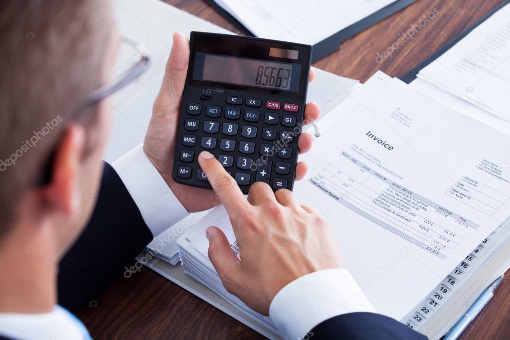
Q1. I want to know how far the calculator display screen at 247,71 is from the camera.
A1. Roughly 60.3 cm

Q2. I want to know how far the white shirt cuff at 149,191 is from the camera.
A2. Roughly 61.4 cm

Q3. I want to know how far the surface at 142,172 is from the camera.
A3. Roughly 62.3 cm

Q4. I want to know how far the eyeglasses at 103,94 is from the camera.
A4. Roughly 46.2 cm

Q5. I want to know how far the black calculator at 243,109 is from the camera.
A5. Roughly 60.1 cm

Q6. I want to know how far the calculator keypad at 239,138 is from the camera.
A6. Roughly 59.5 cm

